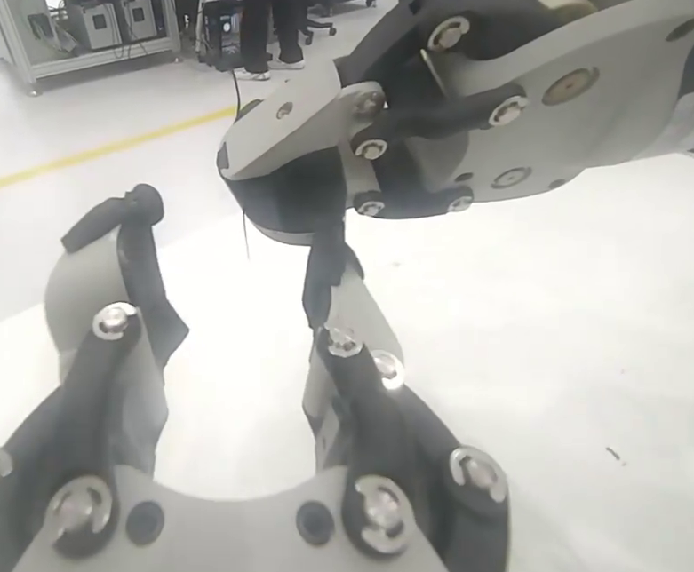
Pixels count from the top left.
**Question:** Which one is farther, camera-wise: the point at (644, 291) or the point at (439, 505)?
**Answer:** The point at (644, 291)

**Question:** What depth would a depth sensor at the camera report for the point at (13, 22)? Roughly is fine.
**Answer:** Around 192 centimeters

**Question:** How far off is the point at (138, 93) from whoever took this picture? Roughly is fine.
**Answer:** Around 228 centimeters

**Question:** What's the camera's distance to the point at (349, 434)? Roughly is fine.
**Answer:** Around 8 centimeters

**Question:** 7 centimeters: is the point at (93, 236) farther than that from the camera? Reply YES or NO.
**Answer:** YES

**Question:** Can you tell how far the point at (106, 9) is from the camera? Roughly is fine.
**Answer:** Around 225 centimeters

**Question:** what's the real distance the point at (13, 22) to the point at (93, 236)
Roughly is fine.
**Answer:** Around 322 centimeters

